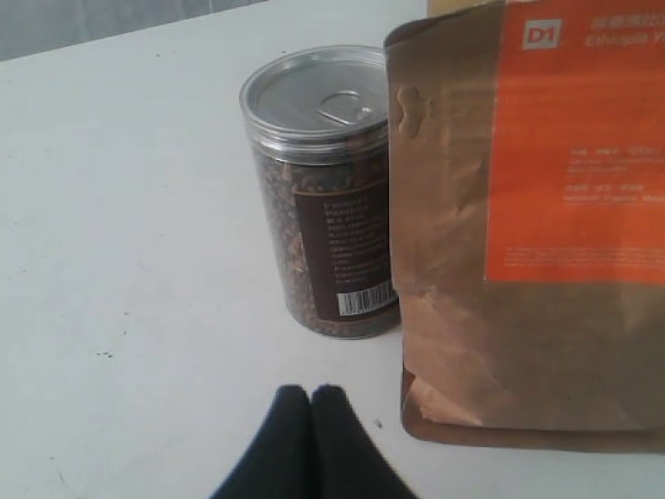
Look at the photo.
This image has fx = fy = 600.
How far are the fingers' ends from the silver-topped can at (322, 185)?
The gap is 13.5 centimeters.
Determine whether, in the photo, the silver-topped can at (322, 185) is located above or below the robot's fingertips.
In the photo, the silver-topped can at (322, 185) is above the robot's fingertips.
